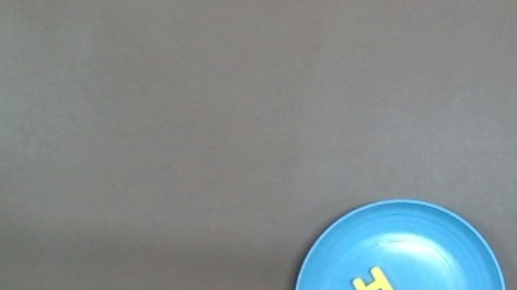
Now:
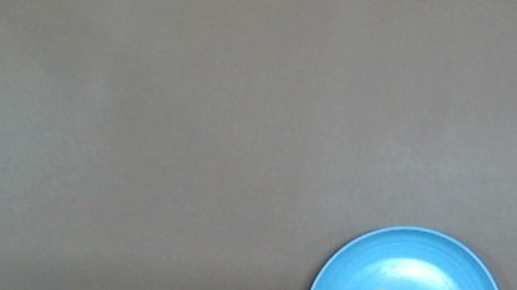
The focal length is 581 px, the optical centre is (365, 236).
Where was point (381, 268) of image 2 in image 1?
[378, 242]
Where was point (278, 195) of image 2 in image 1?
[272, 162]
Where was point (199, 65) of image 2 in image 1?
[190, 19]
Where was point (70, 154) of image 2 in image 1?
[51, 112]
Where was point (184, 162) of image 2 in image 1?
[172, 123]
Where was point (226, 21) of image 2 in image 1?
out of view
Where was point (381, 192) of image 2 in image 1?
[381, 162]
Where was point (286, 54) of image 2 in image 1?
[283, 11]
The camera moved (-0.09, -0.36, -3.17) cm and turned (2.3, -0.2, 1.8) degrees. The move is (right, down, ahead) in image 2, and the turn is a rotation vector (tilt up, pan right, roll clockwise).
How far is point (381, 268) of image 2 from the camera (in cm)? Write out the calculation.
Match in image 1: (378, 242)
Lens distortion: small
Corrected for the turn = (378, 242) rotated by (-2.3, 0.2, -1.8) degrees = (381, 265)
Shift in y = 265 − 268 = -3 px, too small to triangulate
Estimated depth ≈ 58.1 cm
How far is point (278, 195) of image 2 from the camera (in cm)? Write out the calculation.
Match in image 1: (272, 162)
Lens distortion: small
Corrected for the turn = (272, 162) rotated by (-2.3, 0.2, -1.8) degrees = (273, 189)
Shift in y = 189 − 195 = -6 px, too small to triangulate
Estimated depth ≈ 58.7 cm
